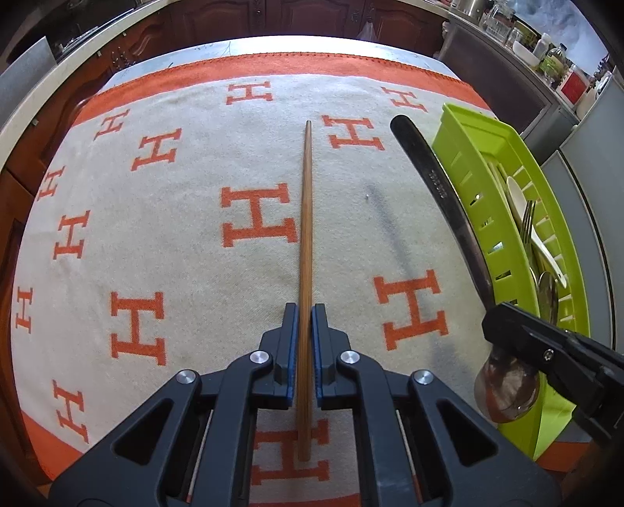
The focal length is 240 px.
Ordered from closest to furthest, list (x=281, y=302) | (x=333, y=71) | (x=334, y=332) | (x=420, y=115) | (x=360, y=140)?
(x=334, y=332)
(x=281, y=302)
(x=360, y=140)
(x=420, y=115)
(x=333, y=71)

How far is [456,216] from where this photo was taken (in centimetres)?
10.0

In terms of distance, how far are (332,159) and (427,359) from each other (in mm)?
154

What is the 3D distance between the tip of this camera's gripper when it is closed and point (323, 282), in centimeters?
1.8

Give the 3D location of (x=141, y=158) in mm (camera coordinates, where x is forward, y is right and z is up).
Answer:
(165, -145, 76)

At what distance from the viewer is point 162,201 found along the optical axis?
0.150 meters

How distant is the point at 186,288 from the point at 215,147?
0.112m

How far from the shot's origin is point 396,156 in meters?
0.182

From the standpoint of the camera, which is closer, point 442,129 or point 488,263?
point 488,263

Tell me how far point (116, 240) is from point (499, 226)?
0.885ft

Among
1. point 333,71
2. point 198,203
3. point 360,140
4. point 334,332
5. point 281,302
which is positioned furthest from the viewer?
point 333,71

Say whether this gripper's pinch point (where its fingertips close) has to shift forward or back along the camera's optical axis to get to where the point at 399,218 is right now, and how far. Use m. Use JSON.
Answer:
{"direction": "forward", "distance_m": 0.027}

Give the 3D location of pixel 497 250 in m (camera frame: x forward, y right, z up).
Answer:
(0.127, 0.134, -0.004)

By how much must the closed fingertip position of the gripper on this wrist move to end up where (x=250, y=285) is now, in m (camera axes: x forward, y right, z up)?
(0.002, -0.031, 0.012)

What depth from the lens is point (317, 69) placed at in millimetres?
235

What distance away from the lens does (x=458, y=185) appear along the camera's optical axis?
0.547ft

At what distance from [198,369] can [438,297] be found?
0.153 metres

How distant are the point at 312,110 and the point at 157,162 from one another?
0.144m

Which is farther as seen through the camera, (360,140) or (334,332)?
(360,140)

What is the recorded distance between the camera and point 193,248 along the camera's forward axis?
0.138 m

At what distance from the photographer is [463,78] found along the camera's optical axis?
584mm

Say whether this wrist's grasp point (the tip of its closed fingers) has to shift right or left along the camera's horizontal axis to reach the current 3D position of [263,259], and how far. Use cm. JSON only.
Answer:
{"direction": "left", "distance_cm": 2.5}

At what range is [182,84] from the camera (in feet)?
0.697

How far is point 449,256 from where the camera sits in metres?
0.149

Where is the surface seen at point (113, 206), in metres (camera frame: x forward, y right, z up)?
(0.145, -0.154, 0.031)

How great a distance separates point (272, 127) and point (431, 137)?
15.5 centimetres

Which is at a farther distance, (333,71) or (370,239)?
(333,71)
